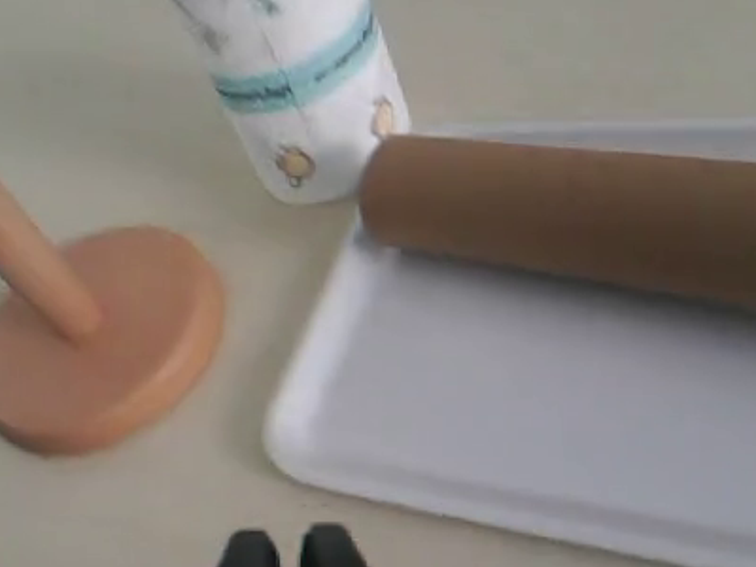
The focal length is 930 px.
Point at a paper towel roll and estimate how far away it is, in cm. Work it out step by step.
Pixel: (273, 2)
Edges: (213, 81), (369, 1)
Size in pixels = sqrt((369 - 213)^2 + (81 - 1)^2) = 175 px
Real size ≈ 7.4 cm
Distance = focal length * real size / size in pixels = 930 * 7.4 / 175 = 39.3 cm
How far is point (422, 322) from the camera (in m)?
0.387
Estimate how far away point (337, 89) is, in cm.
39.6
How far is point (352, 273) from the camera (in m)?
0.407
